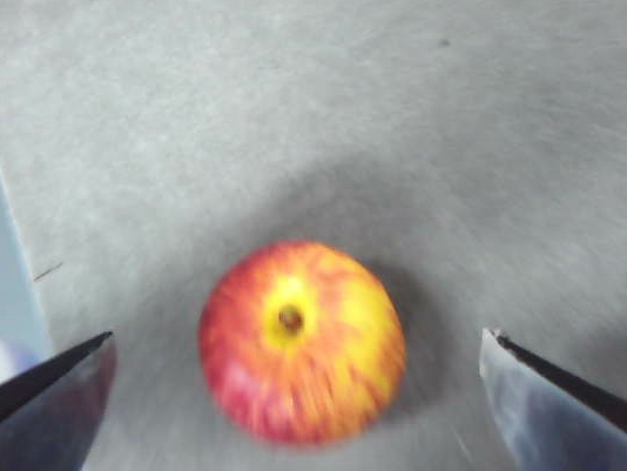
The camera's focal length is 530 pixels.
| camera-to-point at 325,310 distance (cm) | 17 |
| camera-to-point at 49,336 distance (cm) | 27 |
| the apple near 302,342 distance from lens (cm) | 17 |
| distance from the point at 240,106 to the point at 325,310 (cm) | 15 |
| greater camera distance (the point at 305,384, the point at 168,32) | point at 168,32 |
